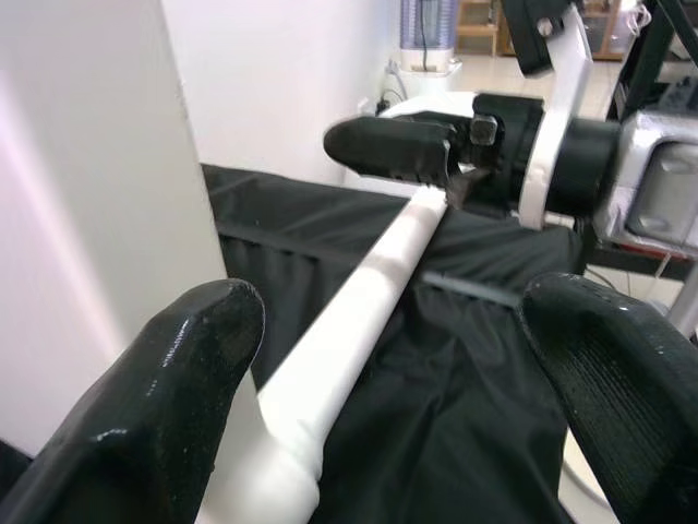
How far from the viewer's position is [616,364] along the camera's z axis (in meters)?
0.07

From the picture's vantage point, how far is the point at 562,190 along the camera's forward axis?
173mm

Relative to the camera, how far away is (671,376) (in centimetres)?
6.1

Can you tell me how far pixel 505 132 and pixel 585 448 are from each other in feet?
0.43

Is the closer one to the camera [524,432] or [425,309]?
[524,432]

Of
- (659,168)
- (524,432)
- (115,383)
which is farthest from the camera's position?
(524,432)

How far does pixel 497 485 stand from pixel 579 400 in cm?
13.1

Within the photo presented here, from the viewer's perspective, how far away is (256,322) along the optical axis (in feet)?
0.32

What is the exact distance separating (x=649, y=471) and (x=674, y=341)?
19 millimetres

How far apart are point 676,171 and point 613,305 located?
0.346 ft

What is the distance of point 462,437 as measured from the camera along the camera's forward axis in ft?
0.67

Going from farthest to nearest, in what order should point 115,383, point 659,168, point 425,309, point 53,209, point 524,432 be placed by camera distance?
point 425,309 → point 524,432 → point 659,168 → point 53,209 → point 115,383

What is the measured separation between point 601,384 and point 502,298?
0.712 ft

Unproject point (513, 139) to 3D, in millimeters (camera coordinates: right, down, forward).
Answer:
(63, -48, 176)

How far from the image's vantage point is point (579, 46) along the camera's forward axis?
0.16 meters

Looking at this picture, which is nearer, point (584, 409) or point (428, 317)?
point (584, 409)

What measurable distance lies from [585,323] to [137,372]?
73 millimetres

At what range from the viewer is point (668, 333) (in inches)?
2.63

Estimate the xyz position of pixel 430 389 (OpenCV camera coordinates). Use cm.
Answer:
(3.9, 6.6, 22.5)

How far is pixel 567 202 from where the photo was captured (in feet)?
0.57

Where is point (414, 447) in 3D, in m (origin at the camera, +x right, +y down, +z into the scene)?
(0.028, 0.085, 0.201)

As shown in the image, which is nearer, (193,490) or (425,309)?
(193,490)

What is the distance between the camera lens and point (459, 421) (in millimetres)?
209
